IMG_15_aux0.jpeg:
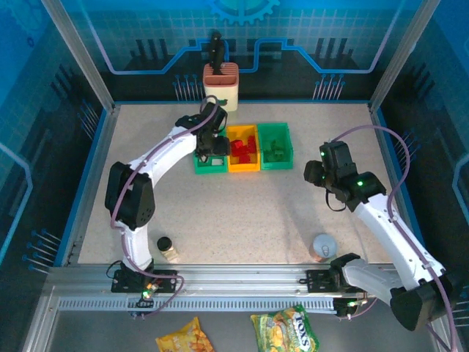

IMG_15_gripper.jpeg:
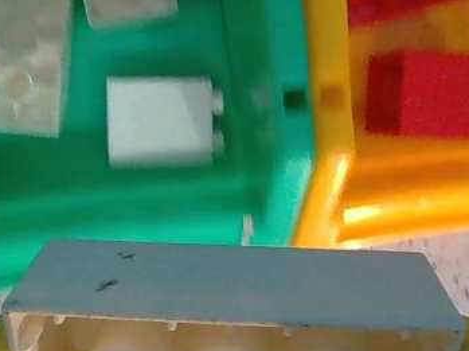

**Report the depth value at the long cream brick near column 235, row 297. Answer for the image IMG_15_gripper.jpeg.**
78 mm

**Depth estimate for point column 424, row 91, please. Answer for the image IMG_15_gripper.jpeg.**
186 mm

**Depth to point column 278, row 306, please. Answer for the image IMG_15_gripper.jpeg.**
77 mm

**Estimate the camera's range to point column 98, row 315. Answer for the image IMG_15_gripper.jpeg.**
74 mm

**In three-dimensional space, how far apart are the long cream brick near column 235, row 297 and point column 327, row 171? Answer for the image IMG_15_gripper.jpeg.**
71 mm

